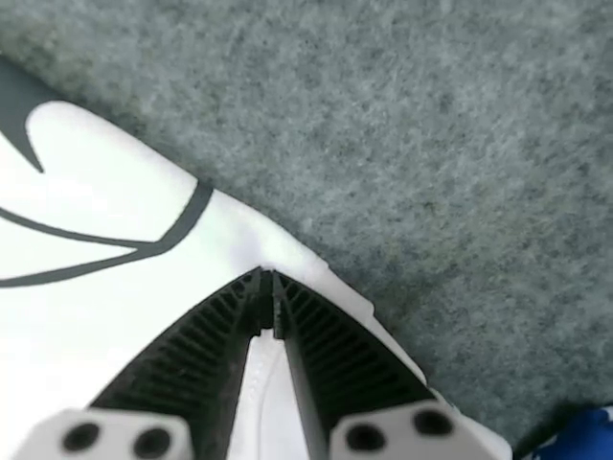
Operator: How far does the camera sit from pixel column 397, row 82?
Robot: 10.2 centimeters
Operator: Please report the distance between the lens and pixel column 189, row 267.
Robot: 11.7 centimeters
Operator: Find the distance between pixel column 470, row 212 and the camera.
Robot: 11.4 centimeters
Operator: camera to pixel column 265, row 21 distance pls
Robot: 9.7 centimeters
